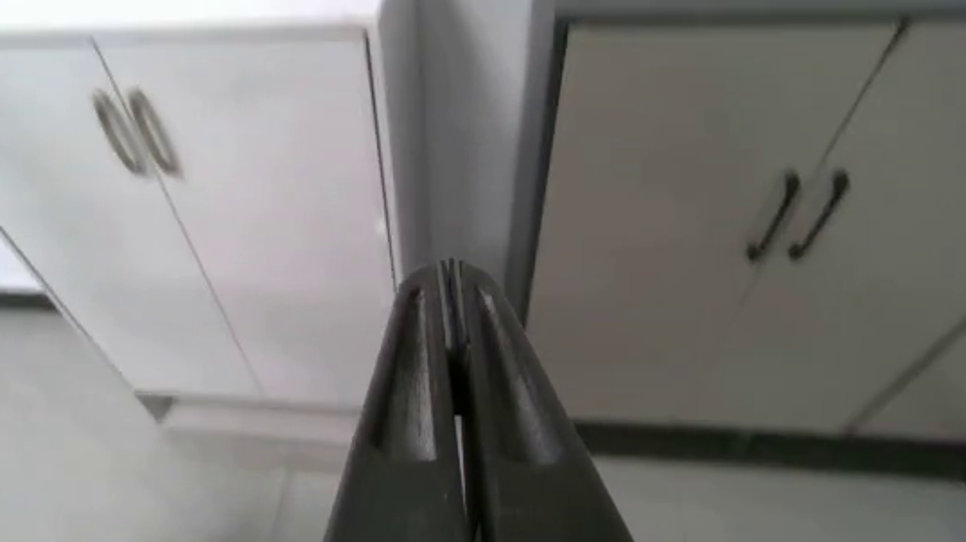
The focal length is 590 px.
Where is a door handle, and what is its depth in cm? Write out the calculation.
Position in the image: (112, 122)
Opposite edges: (96, 92), (138, 175)
Size in pixels = √((138 − 96)² + (175 − 92)²) = 93 px
Actual size ≈ 10.6 cm
Distance from the camera = focal length × actual size / size in pixels = 590 × 10.6 / 93 = 67.2 cm
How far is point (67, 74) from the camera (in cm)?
62.1
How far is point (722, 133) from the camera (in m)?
0.614
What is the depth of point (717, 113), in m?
0.596
